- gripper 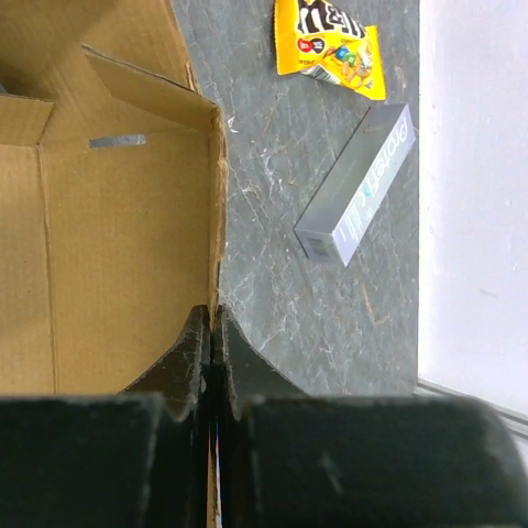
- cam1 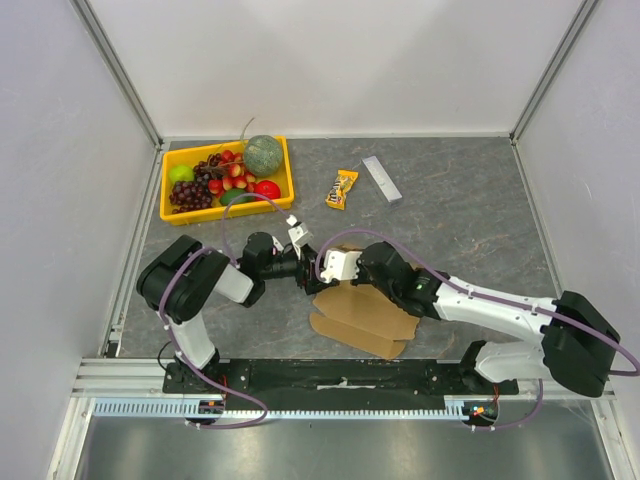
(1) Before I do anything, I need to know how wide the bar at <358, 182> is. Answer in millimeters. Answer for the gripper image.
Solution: The bar at <358, 182>: about 55 mm.
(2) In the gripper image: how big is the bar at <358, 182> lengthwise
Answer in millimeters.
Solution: around 175 mm
